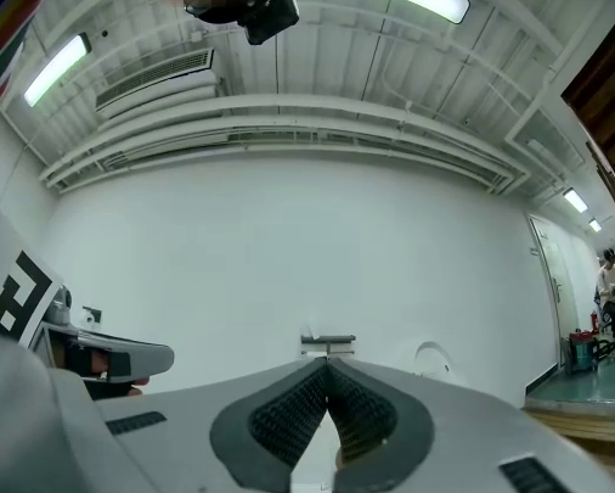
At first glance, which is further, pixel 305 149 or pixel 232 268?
pixel 305 149

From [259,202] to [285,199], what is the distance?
193mm

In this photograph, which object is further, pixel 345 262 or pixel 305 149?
pixel 305 149

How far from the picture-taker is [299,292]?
108.9 centimetres

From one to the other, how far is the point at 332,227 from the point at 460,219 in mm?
1312

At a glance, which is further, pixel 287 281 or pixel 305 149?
pixel 305 149

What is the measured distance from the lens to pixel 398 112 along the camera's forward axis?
118.8 cm

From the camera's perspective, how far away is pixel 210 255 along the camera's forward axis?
117.2cm

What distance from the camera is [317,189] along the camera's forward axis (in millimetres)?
1457

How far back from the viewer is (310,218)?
1.327m

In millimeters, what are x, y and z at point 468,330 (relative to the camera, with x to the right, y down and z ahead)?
(1204, 613, 991)

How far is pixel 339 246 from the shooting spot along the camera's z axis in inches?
48.75

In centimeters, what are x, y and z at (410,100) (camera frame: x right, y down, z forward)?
(85.2, -130.0, 124.5)

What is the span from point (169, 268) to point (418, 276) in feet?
5.754

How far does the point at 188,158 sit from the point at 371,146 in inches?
67.77

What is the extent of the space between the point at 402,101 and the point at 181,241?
7.064 feet

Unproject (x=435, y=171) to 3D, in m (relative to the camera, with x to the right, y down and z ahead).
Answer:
(1.421, -0.887, 1.733)

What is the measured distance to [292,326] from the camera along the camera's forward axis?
1.003 metres

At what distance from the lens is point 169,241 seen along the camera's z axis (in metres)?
1.202

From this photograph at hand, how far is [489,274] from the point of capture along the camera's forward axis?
1.202m

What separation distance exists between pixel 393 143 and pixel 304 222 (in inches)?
47.78
